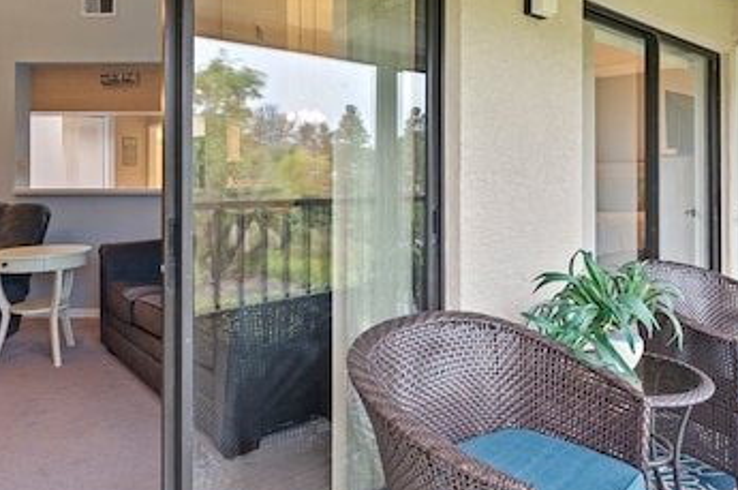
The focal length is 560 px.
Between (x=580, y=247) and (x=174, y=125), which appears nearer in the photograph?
(x=174, y=125)

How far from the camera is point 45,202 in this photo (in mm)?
5950

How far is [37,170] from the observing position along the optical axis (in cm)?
663

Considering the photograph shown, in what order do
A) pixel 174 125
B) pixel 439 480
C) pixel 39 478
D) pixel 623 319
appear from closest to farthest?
pixel 439 480
pixel 174 125
pixel 623 319
pixel 39 478

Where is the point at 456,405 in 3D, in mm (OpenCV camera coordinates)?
(281, 486, 1774)

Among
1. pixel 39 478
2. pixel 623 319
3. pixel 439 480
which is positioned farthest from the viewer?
pixel 39 478

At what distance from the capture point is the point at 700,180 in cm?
384

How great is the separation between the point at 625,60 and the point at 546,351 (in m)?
2.27

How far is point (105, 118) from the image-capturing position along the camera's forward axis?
6606 mm

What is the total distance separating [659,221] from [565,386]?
7.41ft

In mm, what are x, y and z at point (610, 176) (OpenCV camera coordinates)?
(1451, -413, 3207)

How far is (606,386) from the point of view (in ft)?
5.28

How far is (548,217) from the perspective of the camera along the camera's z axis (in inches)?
99.8

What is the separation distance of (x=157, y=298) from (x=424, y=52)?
7.90ft

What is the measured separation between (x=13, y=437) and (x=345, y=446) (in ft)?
6.47

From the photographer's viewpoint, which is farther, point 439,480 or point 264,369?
point 264,369

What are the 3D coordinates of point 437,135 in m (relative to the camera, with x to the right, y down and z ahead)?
(0.28, -0.44, 2.21)

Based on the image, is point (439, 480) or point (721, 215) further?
point (721, 215)

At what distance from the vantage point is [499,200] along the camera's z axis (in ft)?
7.60

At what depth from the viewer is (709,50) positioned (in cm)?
372

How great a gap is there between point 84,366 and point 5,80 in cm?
338

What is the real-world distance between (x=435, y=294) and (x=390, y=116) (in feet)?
2.38

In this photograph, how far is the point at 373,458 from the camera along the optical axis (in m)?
2.24
